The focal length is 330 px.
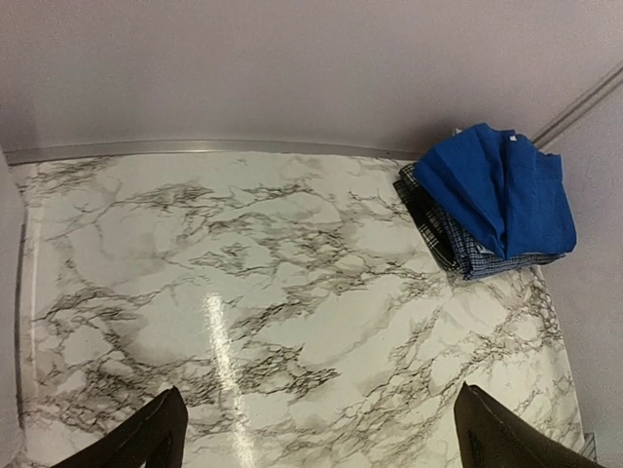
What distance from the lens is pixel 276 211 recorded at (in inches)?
17.11

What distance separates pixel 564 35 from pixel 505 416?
0.594 metres

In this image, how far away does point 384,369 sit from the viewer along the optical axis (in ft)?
1.302

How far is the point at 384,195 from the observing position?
0.522m

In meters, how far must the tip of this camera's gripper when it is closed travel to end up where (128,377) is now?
0.288

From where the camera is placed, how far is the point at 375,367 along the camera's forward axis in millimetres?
393

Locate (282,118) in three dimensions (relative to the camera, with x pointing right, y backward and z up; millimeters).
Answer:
(-51, -453, 177)

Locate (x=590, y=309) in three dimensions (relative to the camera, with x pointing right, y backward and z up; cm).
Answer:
(60.1, -54.1, -15.2)

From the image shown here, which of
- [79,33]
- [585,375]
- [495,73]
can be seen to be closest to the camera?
[79,33]

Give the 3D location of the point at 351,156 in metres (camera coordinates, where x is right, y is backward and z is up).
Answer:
(0.057, -0.534, 0.140)

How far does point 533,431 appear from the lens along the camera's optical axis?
0.059m

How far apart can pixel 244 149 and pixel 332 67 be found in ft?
0.559

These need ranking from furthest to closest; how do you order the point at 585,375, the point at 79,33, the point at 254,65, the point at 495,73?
the point at 585,375, the point at 495,73, the point at 254,65, the point at 79,33

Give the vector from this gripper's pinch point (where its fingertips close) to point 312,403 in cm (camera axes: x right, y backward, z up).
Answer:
(-0.6, -25.3, -13.3)

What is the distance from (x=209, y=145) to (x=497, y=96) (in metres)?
0.498

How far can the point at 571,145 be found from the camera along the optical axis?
0.589 m

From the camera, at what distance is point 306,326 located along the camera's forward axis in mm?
383

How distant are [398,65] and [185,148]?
1.040ft

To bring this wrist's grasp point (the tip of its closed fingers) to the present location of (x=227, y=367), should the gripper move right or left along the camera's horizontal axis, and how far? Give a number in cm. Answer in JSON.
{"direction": "left", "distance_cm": 9.9}

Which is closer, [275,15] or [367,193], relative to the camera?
[275,15]

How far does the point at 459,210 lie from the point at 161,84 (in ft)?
1.443

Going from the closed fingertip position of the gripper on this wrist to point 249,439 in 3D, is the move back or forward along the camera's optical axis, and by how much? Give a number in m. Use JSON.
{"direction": "forward", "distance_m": 0.210}

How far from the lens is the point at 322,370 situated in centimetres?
36.7

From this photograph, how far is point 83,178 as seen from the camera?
1.131ft

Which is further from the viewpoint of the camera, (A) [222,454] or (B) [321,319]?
(B) [321,319]

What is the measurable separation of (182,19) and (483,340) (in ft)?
1.996
